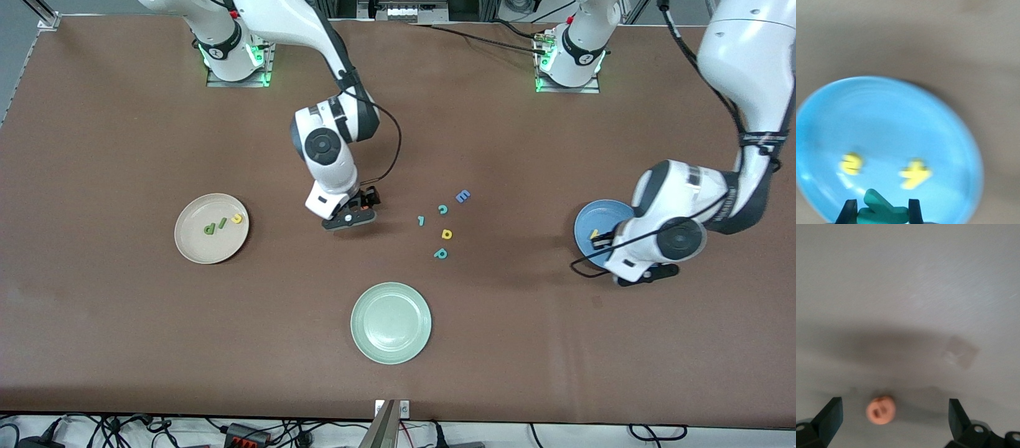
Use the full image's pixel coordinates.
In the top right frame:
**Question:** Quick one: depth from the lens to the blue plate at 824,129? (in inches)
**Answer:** 9.3 in.

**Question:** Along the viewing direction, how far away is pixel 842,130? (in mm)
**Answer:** 237 mm.

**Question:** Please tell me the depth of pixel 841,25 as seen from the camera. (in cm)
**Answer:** 20.9 cm.

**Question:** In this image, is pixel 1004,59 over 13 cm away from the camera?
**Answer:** Yes.

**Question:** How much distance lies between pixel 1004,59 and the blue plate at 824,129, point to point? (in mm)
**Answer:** 181 mm.

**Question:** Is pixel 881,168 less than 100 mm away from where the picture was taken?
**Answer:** No.

